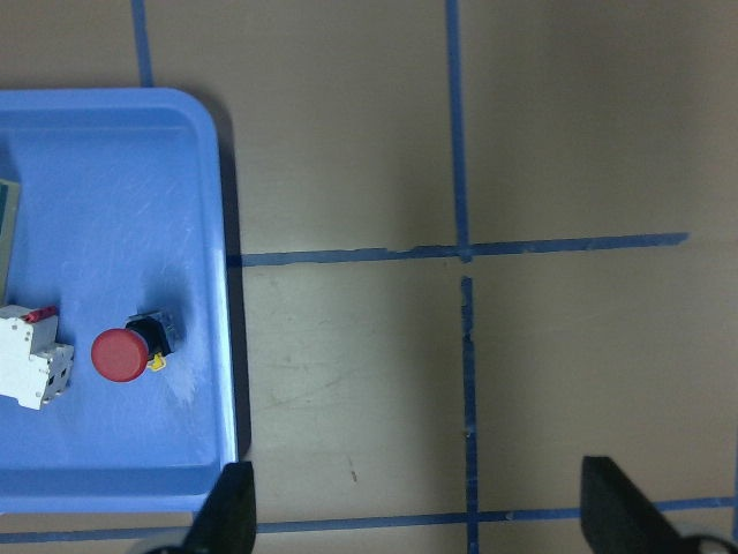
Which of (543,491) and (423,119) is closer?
(423,119)

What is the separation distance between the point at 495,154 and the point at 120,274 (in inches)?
11.35

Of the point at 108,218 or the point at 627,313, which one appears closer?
the point at 108,218

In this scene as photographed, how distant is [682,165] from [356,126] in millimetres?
242

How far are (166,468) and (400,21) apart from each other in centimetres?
38.1

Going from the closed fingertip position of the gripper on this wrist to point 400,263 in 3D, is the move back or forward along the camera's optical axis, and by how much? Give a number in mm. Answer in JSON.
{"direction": "forward", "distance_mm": 242}

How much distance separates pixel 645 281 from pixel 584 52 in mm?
177

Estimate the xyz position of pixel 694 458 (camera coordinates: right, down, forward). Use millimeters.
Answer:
(269, 153, 445)

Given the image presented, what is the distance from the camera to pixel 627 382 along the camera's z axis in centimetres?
42.9

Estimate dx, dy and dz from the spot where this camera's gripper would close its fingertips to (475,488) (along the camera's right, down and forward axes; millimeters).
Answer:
(73, 118, 283)

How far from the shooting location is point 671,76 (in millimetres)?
382

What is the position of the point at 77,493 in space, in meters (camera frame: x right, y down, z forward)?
(-0.228, 0.167, 0.409)

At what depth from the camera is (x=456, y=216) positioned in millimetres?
396

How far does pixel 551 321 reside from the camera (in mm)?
416

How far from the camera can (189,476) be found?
0.42m

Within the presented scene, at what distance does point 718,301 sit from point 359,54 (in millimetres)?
334

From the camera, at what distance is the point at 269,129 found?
0.38 m

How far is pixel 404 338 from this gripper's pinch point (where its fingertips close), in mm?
255

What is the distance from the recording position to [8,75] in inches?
14.35

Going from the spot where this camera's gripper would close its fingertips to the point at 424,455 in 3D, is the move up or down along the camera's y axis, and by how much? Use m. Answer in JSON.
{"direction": "down", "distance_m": 0.088}

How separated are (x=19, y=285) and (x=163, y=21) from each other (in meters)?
0.22

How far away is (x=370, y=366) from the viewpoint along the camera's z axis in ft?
1.37

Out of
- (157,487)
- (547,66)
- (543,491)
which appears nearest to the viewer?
(547,66)

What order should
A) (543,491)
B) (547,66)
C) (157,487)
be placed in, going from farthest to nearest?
(543,491) > (157,487) > (547,66)

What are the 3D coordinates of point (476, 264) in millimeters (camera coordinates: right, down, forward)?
(78, -9, 405)

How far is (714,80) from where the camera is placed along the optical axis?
0.38m

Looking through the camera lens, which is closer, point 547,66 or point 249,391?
point 547,66
